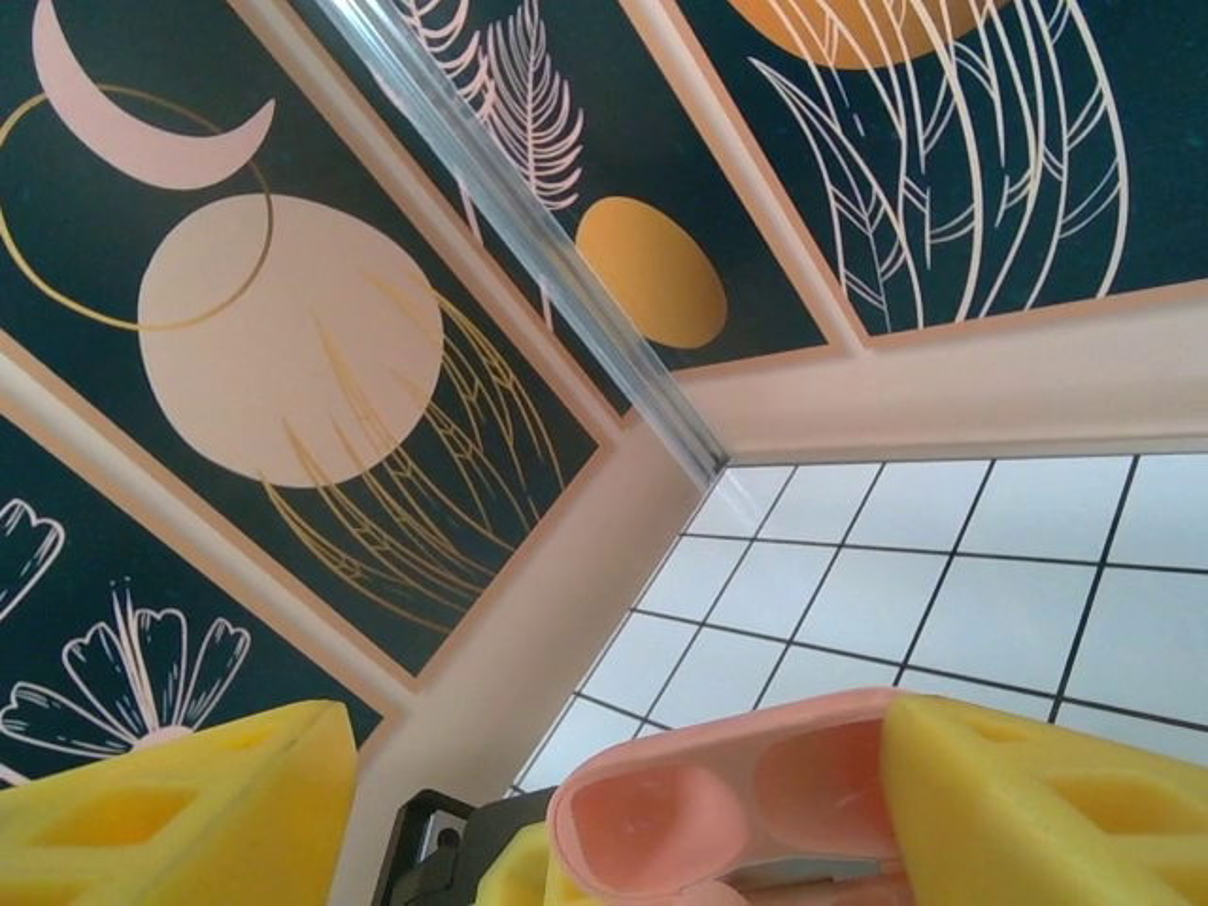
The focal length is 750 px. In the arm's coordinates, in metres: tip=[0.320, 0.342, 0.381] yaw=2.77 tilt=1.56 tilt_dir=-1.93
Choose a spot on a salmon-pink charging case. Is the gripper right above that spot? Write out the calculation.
Salmon-pink charging case: at (669, 812)
Where the gripper would land: (643, 759)
Error right in the picture ≈ -0.001 m
Error up in the picture ≈ -0.004 m
Picture right, in the arm's axes = (cos(yaw), sin(yaw)) = (cos(2.77), sin(2.77)) = (-0.932, 0.363)
Picture up, in the arm's axes = (-sin(yaw), cos(yaw)) = (-0.363, -0.932)
Move = error right × picture right + error up × picture up = -0.001 × (-0.932, 0.363) + (-0.004) × (-0.363, -0.932) = (0.002, 0.003) m
Target = tip + move = (0.320, 0.342) + (0.002, 0.003) = (0.322, 0.345) m
Length of the move = √(0.002² + 0.003²) = 0.004 m
Lined up (within 0.02 m)? 0.004 < 0.02, so yes
